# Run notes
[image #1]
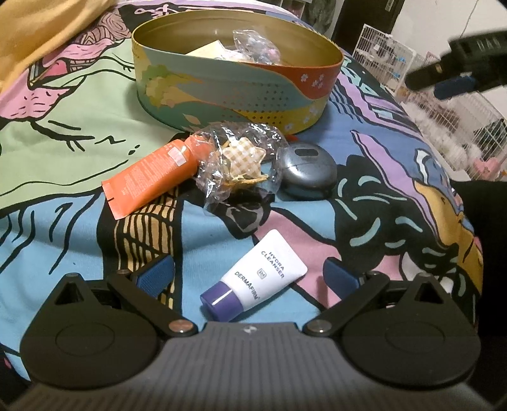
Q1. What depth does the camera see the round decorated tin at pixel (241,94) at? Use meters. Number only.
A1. 0.191

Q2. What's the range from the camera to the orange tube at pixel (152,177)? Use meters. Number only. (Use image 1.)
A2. 0.169

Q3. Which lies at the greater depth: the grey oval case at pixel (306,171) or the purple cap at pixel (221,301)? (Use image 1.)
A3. grey oval case

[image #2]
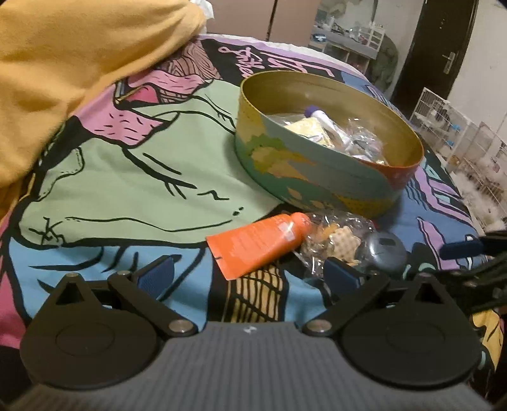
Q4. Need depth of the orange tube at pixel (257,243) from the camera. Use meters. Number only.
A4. 0.203

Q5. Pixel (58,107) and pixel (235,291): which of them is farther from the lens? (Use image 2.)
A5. pixel (58,107)

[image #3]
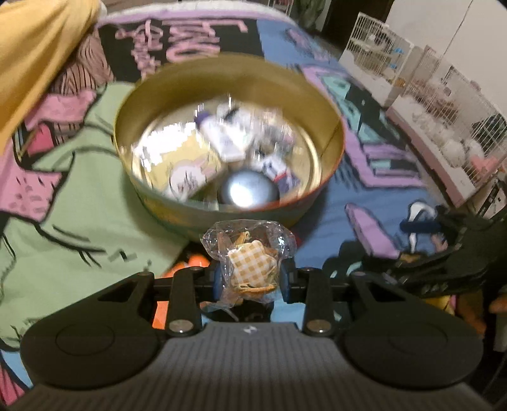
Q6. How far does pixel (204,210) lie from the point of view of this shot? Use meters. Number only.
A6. 0.189

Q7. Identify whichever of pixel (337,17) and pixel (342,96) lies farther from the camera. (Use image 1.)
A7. pixel (337,17)

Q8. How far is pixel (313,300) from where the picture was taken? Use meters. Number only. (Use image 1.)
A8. 0.146

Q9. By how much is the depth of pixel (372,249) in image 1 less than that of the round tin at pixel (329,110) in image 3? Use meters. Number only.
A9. 0.118

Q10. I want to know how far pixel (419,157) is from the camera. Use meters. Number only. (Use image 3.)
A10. 1.257

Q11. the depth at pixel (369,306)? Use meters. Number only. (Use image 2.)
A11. 0.072

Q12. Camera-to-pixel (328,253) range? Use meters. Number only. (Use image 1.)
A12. 0.167

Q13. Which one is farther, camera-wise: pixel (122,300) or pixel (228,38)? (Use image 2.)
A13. pixel (228,38)

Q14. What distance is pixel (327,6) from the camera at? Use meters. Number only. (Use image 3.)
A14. 2.085

